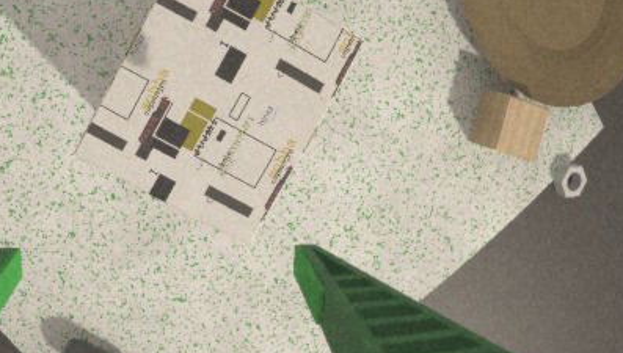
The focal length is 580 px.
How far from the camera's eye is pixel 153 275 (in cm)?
31.6

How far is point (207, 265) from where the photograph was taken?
12.69 inches

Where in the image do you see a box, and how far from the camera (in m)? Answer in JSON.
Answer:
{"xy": [218, 94], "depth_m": 0.206}

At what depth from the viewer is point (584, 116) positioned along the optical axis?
360 millimetres

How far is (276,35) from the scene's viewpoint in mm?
206

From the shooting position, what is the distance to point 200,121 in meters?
0.206

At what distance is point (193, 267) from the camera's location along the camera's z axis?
0.321 metres

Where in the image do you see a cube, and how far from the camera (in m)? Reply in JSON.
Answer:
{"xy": [509, 124], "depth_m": 0.311}
